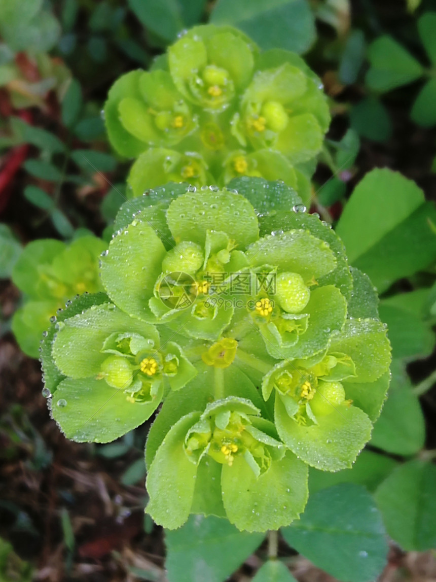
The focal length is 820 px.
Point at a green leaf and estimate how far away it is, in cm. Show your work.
Position in the image: (172, 477)
Edges: (165, 526), (182, 416)
Apparent size = sqrt((182 - 165)^2 + (526 - 416)^2) = 111 px
Physical size: about 1.1 cm
Distance from the camera = focal length * physical size / apparent size = 820 * 1.1 / 111 = 8.1 cm
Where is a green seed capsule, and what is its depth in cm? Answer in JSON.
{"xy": [291, 292], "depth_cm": 7.7}
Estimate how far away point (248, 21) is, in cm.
11.8
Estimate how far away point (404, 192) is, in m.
0.112
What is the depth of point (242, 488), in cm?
8.3
